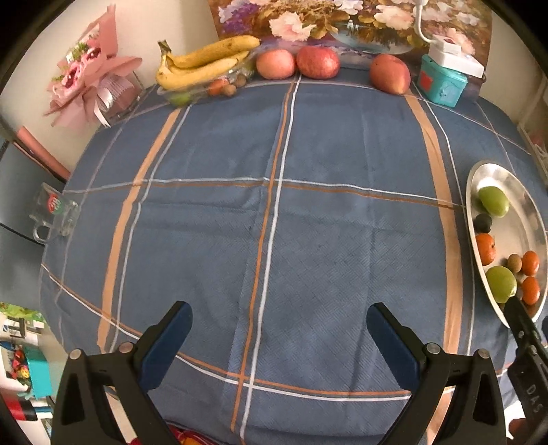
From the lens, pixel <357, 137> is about 9 inches away.
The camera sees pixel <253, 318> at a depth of 8 inches.
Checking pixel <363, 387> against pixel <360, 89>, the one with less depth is pixel <363, 387>.
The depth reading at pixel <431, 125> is 9 inches.
